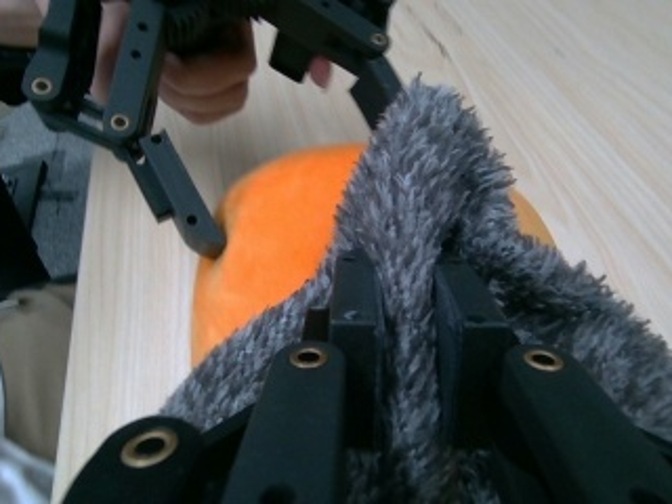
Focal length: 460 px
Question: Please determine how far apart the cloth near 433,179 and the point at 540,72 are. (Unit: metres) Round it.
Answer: Roughly 0.30 m

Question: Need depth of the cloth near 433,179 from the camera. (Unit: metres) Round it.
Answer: Roughly 0.09 m

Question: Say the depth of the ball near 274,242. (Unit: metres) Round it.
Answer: Roughly 0.13 m

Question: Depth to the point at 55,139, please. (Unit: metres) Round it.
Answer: Roughly 1.44 m

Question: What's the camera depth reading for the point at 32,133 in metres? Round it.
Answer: Roughly 1.47 m

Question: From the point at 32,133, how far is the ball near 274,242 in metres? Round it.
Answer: Roughly 1.69 m

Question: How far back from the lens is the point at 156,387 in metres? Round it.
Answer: Roughly 0.20 m

